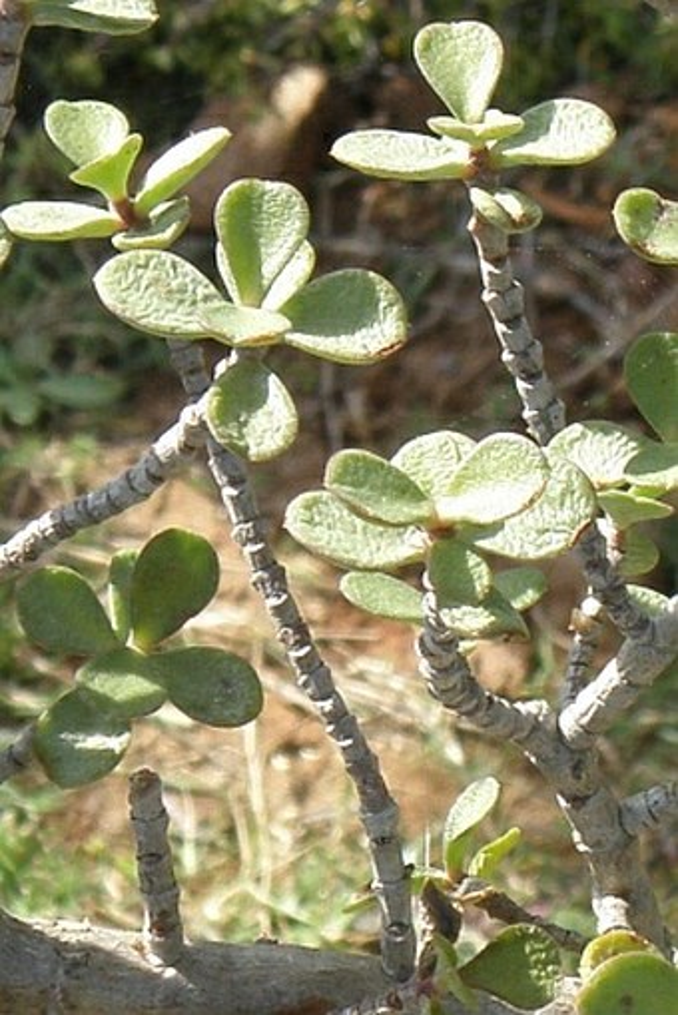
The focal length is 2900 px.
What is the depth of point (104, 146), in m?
0.644
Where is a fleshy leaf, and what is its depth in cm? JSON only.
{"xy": [403, 154], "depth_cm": 62.1}
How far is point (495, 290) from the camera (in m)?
0.634
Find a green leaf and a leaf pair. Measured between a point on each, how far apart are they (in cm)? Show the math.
Green leaf: pixel (351, 535), depth ≈ 59.9 cm
Leaf pair: pixel (258, 308), depth ≈ 60.3 cm
Difference across the image ≈ 5.1 cm
Depth difference = 60.3 - 59.9 = 0.4 cm
Straight-line distance = √(difference across the image² + depth difference²) = √(5.1² + 0.4²) = 5.1 cm
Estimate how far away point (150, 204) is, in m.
0.625
